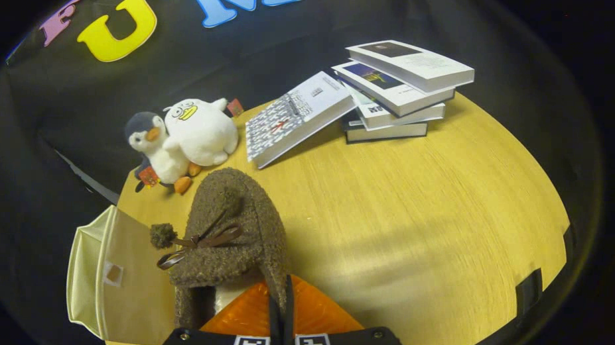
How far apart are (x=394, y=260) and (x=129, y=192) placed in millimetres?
808

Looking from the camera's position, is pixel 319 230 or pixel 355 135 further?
pixel 355 135

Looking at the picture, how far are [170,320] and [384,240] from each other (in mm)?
386

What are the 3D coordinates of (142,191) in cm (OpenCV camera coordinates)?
(-51.6, 5.4, 54.1)

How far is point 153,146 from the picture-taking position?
1.295ft

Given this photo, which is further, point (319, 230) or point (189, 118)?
point (189, 118)

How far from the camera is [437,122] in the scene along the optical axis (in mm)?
378

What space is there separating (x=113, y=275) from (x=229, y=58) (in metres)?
0.72

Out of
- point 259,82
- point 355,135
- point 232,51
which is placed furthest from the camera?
point 259,82

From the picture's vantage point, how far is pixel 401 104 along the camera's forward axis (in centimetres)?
31.5

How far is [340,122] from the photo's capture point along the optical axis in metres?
0.45

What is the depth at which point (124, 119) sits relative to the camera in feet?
1.90

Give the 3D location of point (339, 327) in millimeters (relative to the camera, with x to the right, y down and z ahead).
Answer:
(18, 80, 74)

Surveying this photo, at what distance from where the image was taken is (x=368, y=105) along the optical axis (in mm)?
370

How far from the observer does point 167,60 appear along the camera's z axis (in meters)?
0.51

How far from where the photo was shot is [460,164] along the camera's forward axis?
31.4 centimetres

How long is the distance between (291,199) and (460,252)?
292 millimetres
